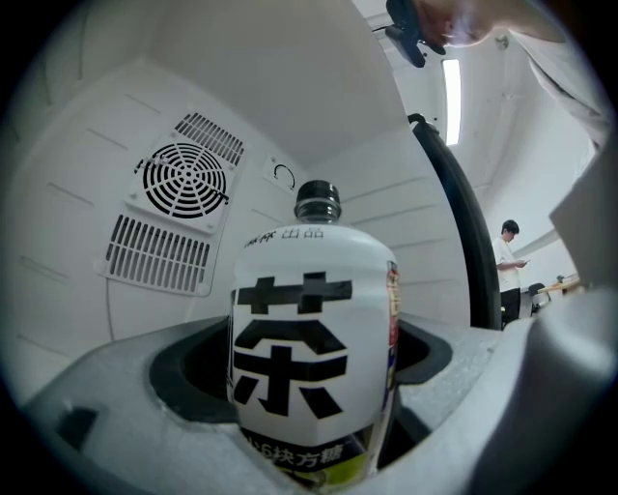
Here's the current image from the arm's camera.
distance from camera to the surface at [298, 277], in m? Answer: 0.083m
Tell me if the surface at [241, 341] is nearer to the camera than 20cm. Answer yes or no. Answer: yes
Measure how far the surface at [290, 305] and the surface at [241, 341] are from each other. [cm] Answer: 4.4cm
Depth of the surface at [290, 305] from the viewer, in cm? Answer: 7.8cm
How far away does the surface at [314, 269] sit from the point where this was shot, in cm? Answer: 8.4cm
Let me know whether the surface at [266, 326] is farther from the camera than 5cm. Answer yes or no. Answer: yes
